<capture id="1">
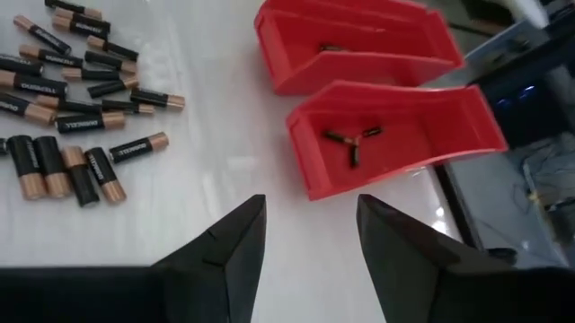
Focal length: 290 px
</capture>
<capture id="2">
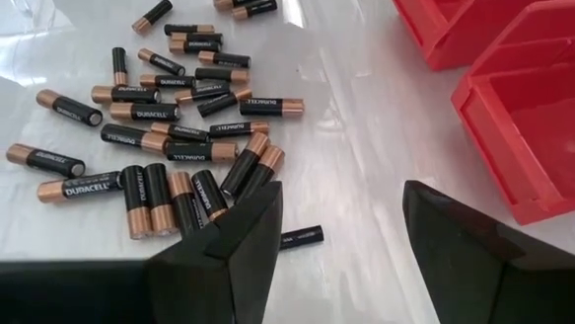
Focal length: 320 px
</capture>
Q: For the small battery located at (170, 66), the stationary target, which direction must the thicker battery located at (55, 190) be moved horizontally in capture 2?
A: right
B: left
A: A
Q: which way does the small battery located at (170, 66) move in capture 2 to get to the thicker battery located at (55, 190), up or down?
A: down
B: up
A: A
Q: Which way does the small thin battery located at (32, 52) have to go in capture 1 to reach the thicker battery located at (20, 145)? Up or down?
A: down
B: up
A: A
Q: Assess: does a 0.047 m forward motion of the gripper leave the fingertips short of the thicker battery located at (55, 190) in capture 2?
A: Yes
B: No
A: A
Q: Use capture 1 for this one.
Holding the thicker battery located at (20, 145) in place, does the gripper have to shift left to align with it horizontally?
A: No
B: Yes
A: B
